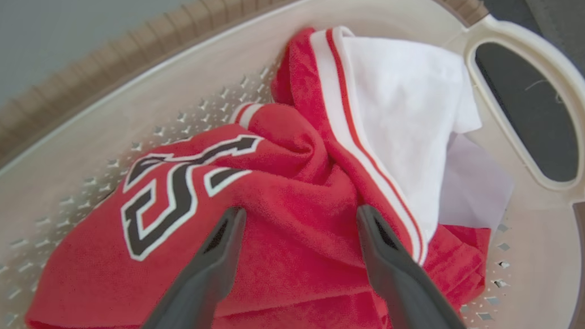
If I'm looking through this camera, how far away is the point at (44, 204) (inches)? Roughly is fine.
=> about 5 in
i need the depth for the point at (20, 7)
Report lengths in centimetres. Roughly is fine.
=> about 22 cm
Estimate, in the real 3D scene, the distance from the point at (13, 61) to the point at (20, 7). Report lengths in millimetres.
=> about 47 mm
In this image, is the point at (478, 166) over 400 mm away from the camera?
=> no
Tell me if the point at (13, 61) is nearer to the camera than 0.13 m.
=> no
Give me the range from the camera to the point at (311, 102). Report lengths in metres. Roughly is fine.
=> about 0.12 m
